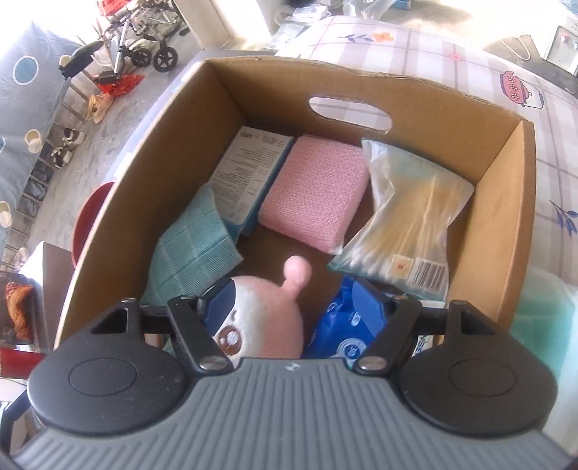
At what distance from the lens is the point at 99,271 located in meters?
0.18

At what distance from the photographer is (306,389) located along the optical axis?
5.1 cm

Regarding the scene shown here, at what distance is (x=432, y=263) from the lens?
0.20 meters

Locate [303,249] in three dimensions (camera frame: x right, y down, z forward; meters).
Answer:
(0.007, 0.020, 0.244)

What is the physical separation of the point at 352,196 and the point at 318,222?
0.117ft

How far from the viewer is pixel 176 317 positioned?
77 mm

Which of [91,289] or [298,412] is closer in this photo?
[298,412]

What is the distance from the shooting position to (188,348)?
2.45 inches

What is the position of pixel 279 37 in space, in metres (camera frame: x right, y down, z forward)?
(-0.078, -0.959, 1.124)

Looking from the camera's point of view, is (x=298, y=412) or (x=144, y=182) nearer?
(x=298, y=412)

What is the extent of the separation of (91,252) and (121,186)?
0.06 m

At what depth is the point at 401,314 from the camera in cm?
8.0

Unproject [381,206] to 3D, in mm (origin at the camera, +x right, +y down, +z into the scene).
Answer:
(69, -16, 209)

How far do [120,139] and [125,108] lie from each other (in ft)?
1.04

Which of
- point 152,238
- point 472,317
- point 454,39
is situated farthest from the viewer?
point 454,39

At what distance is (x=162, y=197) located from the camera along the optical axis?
0.23 meters

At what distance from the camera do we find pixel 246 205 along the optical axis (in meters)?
0.25

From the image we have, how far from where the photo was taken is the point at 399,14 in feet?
3.37

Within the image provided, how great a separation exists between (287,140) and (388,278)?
0.523 feet

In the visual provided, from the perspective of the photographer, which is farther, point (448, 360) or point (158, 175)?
point (158, 175)

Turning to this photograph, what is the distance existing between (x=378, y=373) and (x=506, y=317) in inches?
3.98

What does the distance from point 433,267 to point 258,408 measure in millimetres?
196

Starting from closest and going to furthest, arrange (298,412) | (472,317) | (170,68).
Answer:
(298,412) < (472,317) < (170,68)
